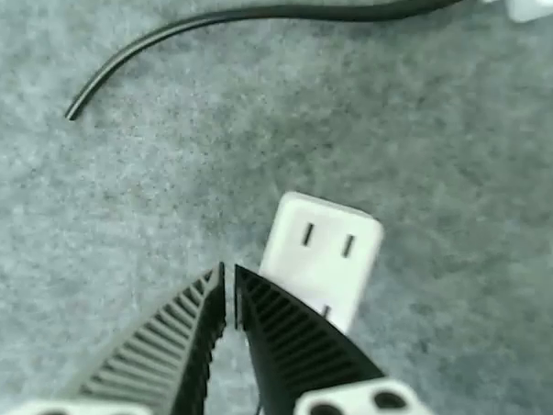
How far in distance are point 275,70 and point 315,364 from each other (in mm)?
86

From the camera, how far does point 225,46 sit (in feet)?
0.417

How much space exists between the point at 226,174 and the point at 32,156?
6.3 centimetres

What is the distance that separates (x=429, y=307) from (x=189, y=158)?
0.095m

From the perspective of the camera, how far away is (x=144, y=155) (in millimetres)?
133

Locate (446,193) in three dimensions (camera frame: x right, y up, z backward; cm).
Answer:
(5.5, 0.5, -13.5)

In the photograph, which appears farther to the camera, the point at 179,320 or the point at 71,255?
the point at 71,255

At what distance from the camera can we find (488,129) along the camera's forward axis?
0.131 metres

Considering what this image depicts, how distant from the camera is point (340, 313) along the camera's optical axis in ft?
0.424

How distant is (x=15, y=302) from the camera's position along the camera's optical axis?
0.144 m

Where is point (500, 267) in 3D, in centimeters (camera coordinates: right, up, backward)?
(7.4, -2.0, -13.9)

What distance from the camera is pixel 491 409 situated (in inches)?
5.83

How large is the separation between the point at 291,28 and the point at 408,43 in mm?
36

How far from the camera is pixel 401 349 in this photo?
14.5cm

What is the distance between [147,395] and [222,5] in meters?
0.107

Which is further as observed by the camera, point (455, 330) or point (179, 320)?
point (455, 330)

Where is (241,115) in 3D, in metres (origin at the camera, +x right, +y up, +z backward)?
(-0.011, 0.029, -0.131)

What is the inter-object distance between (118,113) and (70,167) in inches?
0.96

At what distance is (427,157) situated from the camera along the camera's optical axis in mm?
133

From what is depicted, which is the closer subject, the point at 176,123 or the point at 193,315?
the point at 193,315

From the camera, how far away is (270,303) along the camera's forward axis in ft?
0.359
